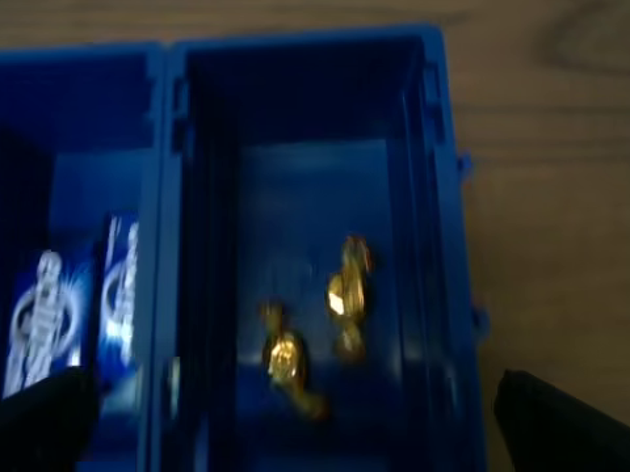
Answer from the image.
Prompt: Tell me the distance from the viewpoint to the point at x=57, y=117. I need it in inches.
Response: 7.6 in from the camera.

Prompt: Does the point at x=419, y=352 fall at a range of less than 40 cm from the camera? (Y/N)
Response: Y

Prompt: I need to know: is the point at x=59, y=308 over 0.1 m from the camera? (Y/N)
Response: Y

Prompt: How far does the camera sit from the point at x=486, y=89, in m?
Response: Its depth is about 0.239 m.

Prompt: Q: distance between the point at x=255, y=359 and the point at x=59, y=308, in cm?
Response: About 9.1 cm, straight-line.

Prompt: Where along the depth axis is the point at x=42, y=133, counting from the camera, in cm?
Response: About 20.4 cm.

